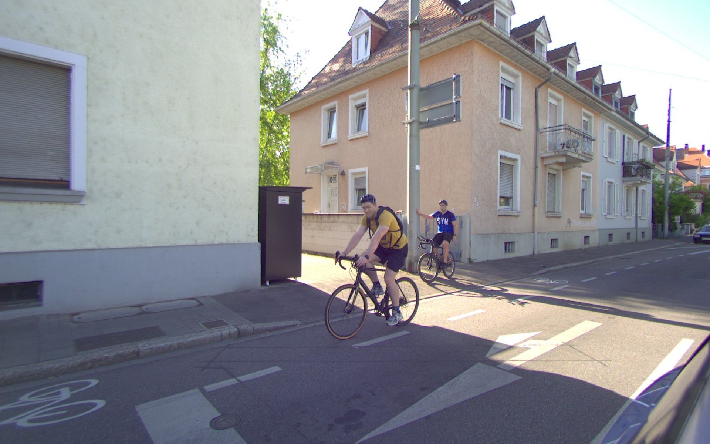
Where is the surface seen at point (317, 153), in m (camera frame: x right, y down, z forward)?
(-1.67, -3.20, 18.92)

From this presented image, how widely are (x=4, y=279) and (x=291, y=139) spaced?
55.5ft

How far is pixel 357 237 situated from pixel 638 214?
1109 inches

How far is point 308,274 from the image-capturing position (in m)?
8.76

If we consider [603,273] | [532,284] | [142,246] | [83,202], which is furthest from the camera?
[603,273]

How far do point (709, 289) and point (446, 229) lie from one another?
5758 millimetres

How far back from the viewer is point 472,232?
12.1 m

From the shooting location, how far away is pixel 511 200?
1431 centimetres

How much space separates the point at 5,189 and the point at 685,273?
50.8 ft

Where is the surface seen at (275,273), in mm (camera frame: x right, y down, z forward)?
(-1527, 1102, 7466)

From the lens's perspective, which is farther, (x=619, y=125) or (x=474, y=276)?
(x=619, y=125)

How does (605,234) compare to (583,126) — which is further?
(605,234)

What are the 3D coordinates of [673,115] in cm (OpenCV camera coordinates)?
(2710, -820, 3076)

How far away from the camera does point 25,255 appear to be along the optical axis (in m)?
4.97

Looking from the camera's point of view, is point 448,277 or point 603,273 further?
point 603,273

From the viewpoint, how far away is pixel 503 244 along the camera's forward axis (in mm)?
13350

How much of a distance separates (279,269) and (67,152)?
3.98 m

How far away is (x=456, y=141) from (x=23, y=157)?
11223mm

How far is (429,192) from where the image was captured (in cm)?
1345

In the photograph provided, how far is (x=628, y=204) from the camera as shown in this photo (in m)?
23.7

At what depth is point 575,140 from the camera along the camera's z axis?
15739 mm

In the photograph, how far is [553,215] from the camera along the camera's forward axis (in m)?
16.3

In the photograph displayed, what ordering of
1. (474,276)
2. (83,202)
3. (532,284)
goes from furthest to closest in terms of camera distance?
(474,276)
(532,284)
(83,202)
